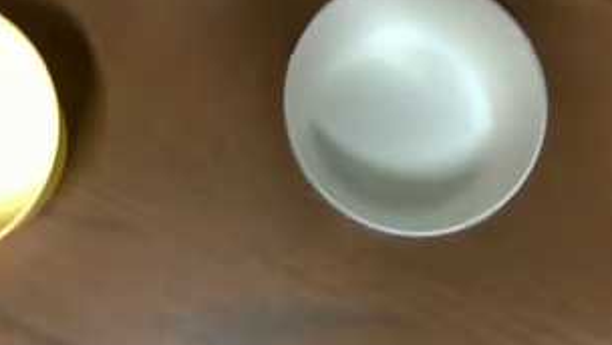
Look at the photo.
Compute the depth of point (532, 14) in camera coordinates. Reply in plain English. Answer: It's 34.9 cm away.
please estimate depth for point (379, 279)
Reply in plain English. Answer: The depth is 32.8 cm.
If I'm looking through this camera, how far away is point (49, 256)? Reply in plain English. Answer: I'd say 32.7 cm.
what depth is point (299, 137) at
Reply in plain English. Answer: The camera is 30.9 cm from point (299, 137).
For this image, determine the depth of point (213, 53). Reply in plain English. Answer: Depth: 34.2 cm.
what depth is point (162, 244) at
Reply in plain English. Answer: Maybe 32.9 cm.
